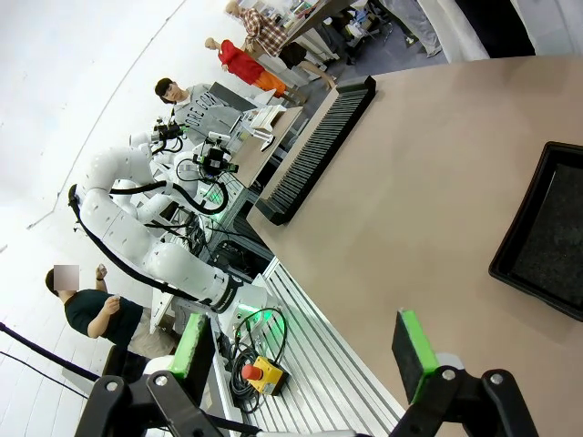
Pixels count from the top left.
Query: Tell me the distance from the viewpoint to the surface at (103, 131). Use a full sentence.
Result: From the lens, the surface at (103, 131) is about 426.5 cm away.
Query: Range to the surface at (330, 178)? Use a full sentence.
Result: The surface at (330, 178) has a depth from the camera of 80.1 cm.
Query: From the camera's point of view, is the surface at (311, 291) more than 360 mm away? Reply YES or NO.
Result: YES
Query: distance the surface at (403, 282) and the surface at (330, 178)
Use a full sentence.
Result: Taking depth into account, the surface at (403, 282) and the surface at (330, 178) are 40.2 cm apart.
